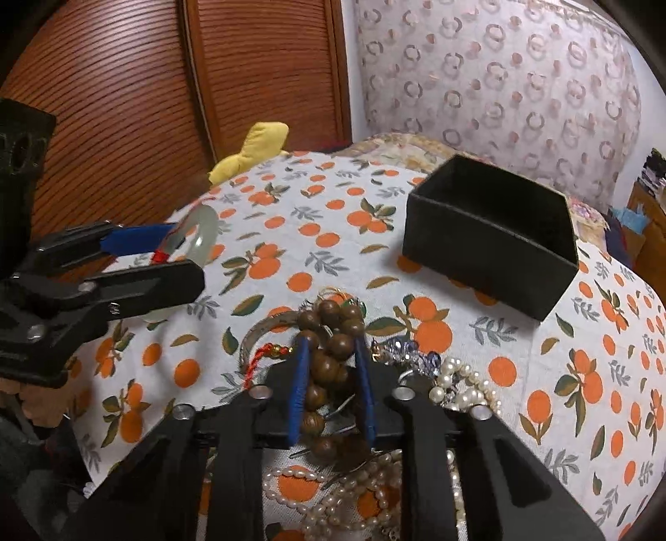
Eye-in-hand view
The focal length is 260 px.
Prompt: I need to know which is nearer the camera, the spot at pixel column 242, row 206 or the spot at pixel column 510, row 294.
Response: spot at pixel column 510, row 294

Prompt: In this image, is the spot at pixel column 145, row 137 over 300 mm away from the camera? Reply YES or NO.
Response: YES

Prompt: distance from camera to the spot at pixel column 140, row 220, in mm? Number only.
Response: 611

